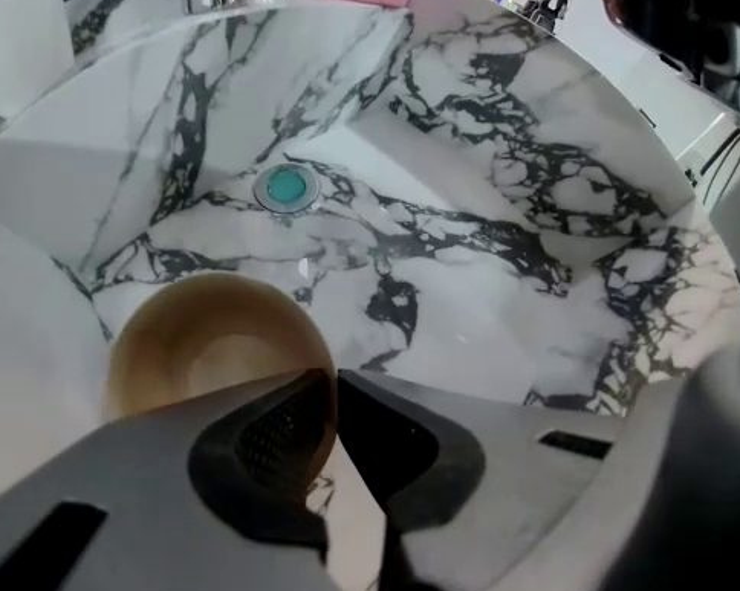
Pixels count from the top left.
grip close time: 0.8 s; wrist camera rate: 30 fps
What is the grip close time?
The grip close time is 0.8 s.
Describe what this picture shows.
A gripper's two dark-tipped jaws reach over a round tan bowl in a white and black marbled sink with a teal-centred drain.
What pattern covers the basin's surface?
It has dark, marble-like veins on a white background.
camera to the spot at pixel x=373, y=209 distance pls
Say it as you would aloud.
Nineteen centimetres
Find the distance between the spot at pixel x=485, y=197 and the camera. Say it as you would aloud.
Twenty-three centimetres
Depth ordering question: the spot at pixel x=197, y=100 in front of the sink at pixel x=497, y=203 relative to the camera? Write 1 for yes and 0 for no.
1
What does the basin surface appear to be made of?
It appears to be made of marble or a marble-look material.
